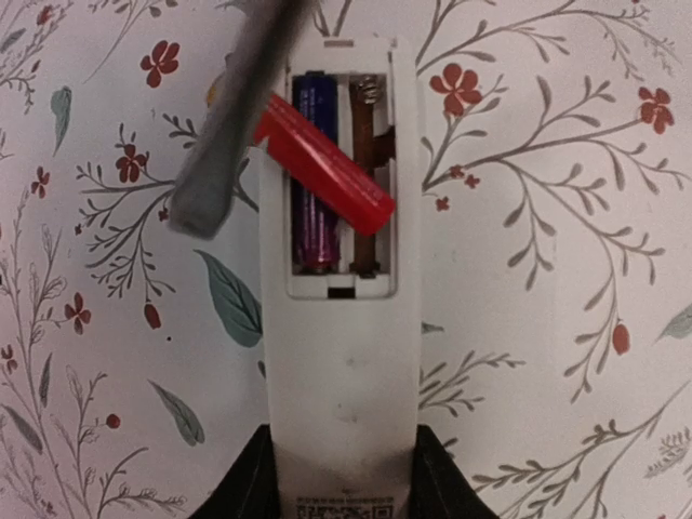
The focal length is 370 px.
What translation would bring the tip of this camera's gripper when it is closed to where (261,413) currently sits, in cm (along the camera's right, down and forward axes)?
(-2.5, -0.4, 1.0)

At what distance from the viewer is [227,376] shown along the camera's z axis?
10.4 centimetres

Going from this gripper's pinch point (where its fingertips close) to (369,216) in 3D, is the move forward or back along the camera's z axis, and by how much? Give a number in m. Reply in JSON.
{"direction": "back", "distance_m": 0.020}

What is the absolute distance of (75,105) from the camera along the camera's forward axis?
10.7cm

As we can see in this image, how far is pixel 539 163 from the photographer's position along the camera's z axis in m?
0.092

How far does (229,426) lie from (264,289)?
2.24 inches

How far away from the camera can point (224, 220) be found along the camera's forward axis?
0.101m

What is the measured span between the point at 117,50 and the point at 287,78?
0.084 meters

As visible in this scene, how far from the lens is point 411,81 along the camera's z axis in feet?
0.251

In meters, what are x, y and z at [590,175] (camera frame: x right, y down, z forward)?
(0.073, -0.023, 0.090)

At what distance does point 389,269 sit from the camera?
0.079 m

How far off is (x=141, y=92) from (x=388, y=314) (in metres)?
0.106

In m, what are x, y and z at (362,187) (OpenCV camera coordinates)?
(0.004, -0.013, 0.073)

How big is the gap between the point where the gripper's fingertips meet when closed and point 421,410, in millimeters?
24

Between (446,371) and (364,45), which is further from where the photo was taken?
(446,371)

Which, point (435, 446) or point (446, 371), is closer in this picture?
point (435, 446)

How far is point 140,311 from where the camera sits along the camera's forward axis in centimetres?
10.6

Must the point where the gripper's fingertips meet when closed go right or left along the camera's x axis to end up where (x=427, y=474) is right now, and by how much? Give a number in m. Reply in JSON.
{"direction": "right", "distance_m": 0.018}

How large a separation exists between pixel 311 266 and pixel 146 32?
0.106 meters

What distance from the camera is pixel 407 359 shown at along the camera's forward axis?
7.8cm

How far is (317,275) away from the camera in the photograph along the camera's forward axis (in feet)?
0.261

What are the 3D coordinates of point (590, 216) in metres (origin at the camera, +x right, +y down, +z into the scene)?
(0.072, -0.011, 0.091)

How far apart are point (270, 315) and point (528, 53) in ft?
0.340

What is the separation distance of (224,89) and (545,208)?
0.326 feet
